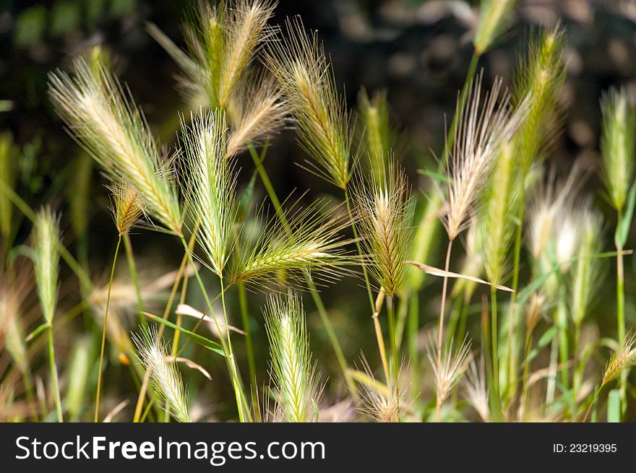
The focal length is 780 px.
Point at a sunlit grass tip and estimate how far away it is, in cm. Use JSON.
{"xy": [291, 358], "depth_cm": 35.9}
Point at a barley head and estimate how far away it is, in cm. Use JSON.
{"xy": [313, 101], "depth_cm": 36.5}
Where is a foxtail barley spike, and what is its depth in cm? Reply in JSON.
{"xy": [117, 137], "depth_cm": 34.0}
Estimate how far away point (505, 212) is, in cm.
41.5
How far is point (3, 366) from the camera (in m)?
0.55
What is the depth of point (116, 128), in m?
0.34
